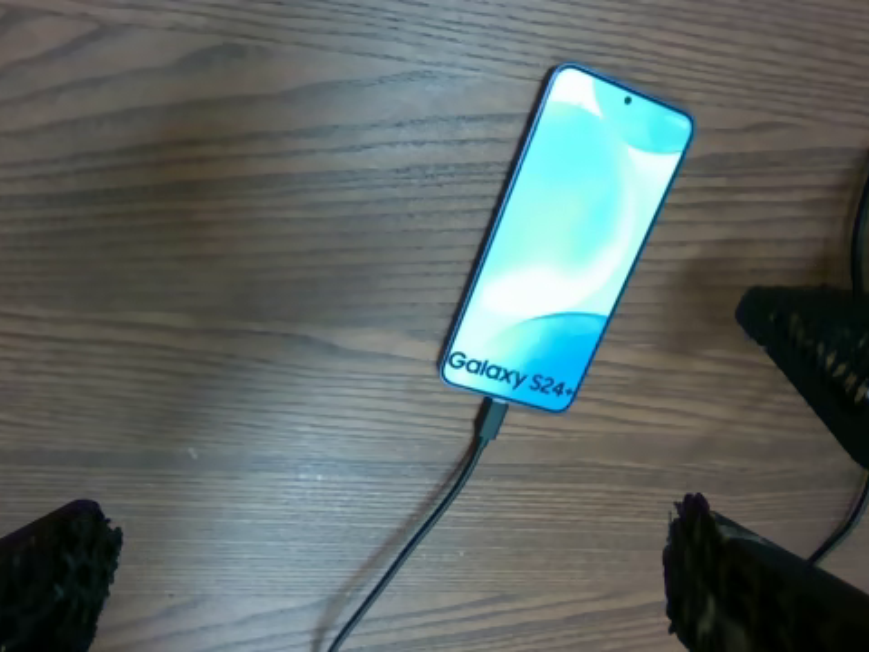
Which direction and how far sideways to align the fingertips with the phone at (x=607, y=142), in millimeters? -> Right by 98 millimetres
In the gripper's frame of reference, is the phone up or down from the jaws' axis, and how much, in millimeters? -> Up by 30 millimetres
If the gripper moves 300 millimetres in the direction it points, is it still short of the phone, or not? Answer yes or no. -> No
